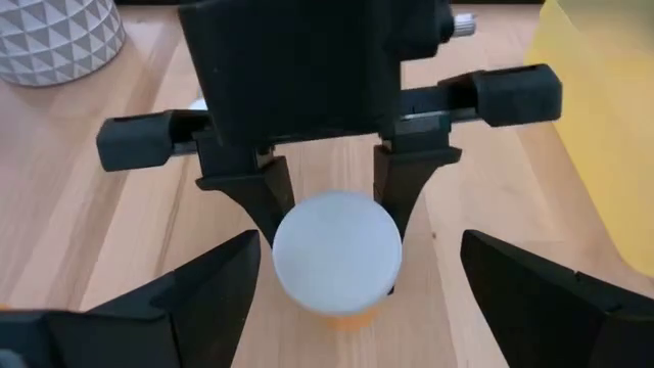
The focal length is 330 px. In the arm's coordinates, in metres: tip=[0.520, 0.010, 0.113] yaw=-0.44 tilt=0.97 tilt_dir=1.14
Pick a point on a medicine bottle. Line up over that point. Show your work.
Medicine bottle: at (337, 254)
Spot straight below the gripper: (359, 247)
Gap right in the picture ≈ -0.008 m
Gap up in the picture ≈ -0.003 m
Picture right, in the arm's axes = (cos(yaw), sin(yaw)) = (cos(-0.44), sin(-0.44)) = (0.905, -0.426)
Picture up, in the arm's axes = (-sin(yaw), cos(yaw)) = (0.426, 0.905)
Move = gap right · picture right + gap up · picture up = -0.008 · (0.905, -0.426) + (-0.003) · (0.426, 0.905) = (-0.009, 0.001) m
Target = tip + move = (0.520, 0.010) + (-0.009, 0.001) = (0.511, 0.011) m
Length of the move = √((-0.009)² + 0.001²) = 0.009 m
Lined up before moving (within 0.02 m)? 0.009 < 0.02, so yes
